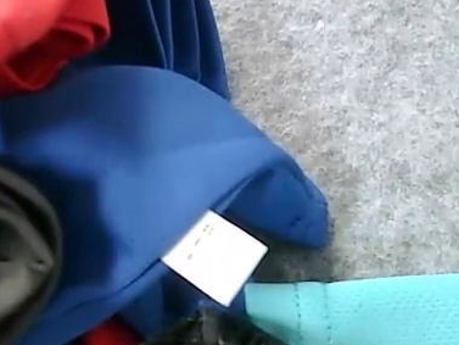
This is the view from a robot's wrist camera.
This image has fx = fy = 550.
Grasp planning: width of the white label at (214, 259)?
About 15mm across.
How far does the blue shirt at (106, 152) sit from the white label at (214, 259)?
approx 32mm
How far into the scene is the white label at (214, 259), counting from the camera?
I'd estimate 108mm.
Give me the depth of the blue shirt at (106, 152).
Roughly 115mm from the viewpoint.
